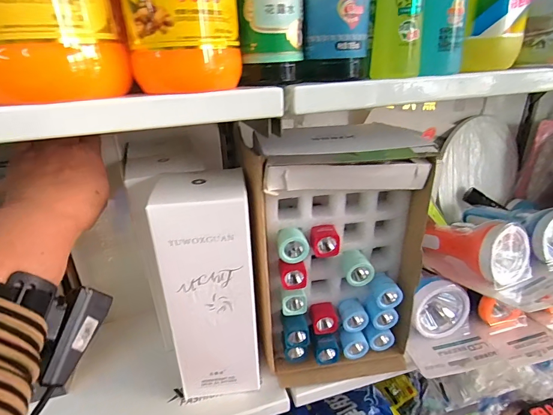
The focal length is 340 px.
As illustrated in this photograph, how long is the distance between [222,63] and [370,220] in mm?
222

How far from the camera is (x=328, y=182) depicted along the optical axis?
1.055ft

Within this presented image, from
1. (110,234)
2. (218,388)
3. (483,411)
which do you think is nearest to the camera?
(218,388)

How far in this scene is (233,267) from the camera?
1.036 ft

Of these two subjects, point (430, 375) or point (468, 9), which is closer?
point (468, 9)

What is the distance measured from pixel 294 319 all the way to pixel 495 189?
53.0 centimetres

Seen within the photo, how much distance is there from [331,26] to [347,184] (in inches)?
5.66

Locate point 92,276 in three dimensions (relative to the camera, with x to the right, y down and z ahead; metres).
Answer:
(-0.247, 0.092, 0.461)

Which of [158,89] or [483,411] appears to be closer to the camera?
[158,89]

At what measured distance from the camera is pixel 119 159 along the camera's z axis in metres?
0.408

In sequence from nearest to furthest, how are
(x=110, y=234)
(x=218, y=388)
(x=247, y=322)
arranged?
(x=247, y=322)
(x=218, y=388)
(x=110, y=234)

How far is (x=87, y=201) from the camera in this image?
0.289m

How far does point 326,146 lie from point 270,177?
0.073m

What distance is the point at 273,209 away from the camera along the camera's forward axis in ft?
1.150

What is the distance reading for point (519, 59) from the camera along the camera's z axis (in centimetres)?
29.7

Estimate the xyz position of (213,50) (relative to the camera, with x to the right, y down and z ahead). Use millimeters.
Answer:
(-42, -105, 228)

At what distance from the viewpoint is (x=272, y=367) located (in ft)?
1.309

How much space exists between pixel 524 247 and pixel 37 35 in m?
0.528

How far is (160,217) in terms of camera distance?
0.939 ft

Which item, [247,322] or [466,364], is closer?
[247,322]

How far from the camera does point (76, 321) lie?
25.4 centimetres

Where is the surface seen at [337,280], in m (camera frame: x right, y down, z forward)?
(0.071, 0.085, 0.398)

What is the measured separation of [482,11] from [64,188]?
1.173ft
